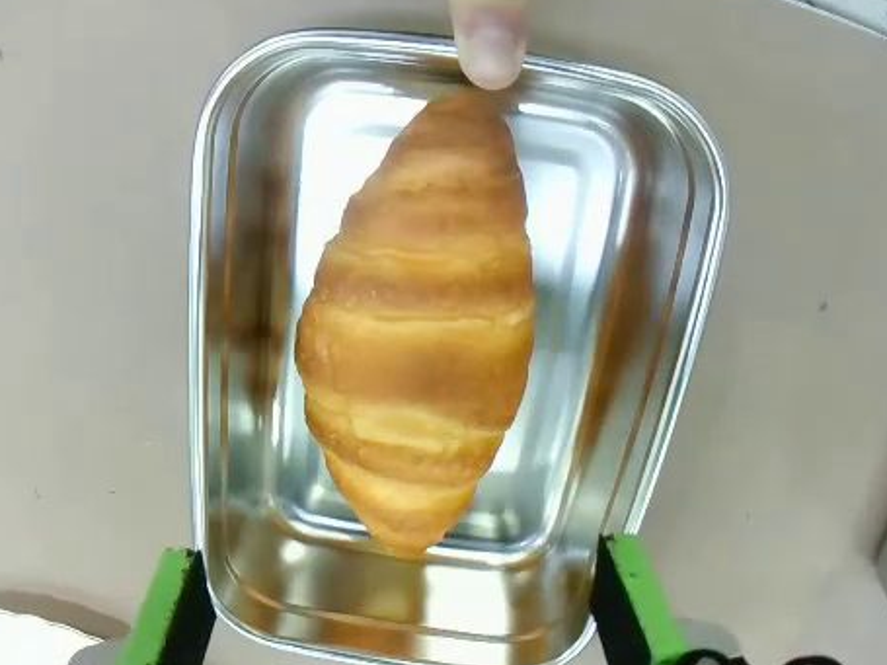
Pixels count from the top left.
<question>The container near (622, 166) is the destination. Which way should the bread be pushed: left or right?
Options: left | right</question>
<answer>right</answer>
<question>To place the container near (622, 166) at the bread, would a person move it down or up in the picture?
Options: up | down</question>
<answer>down</answer>
<question>Would a 30 millimeters gap between the fingers be too small for the bread?
Options: Yes | No</question>
<answer>Yes</answer>
